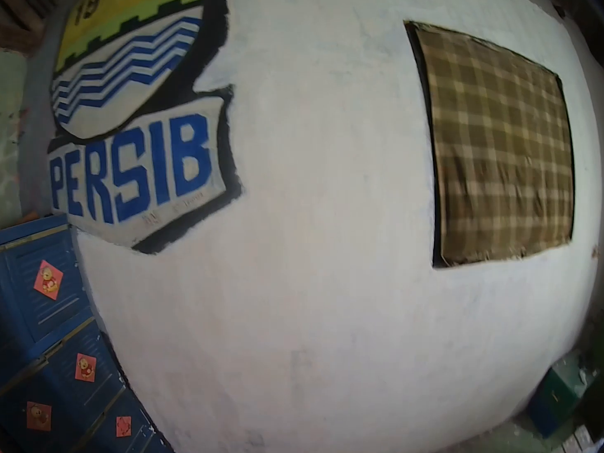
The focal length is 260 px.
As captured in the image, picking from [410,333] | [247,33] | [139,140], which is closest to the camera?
[247,33]

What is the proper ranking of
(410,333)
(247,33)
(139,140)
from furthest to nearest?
(410,333) > (139,140) > (247,33)

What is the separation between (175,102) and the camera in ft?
2.077

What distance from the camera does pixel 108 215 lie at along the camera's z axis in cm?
70.4

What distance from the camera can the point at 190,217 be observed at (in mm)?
693

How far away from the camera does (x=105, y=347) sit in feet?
2.479

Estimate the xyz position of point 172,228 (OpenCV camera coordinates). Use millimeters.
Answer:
(-392, 4, 700)

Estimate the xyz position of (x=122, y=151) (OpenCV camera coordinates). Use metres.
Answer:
(-0.582, -0.257, 0.659)

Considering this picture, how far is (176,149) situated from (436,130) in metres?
0.769

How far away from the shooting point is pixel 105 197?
69.3 cm

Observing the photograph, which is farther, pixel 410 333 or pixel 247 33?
pixel 410 333

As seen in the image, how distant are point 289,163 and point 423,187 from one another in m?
0.387

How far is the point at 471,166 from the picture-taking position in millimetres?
652

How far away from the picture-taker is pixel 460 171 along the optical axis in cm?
65.8

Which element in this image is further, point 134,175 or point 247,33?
point 134,175

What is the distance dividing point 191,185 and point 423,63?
796 millimetres

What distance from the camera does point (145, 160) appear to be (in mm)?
663

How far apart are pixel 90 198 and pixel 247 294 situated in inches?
27.20

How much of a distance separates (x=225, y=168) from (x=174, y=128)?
21.1 cm

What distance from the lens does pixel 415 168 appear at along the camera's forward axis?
0.662 m

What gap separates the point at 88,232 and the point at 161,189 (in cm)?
40.6

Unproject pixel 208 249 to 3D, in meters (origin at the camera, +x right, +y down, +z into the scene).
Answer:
(-0.275, 0.066, 0.714)

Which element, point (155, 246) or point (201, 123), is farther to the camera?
point (155, 246)
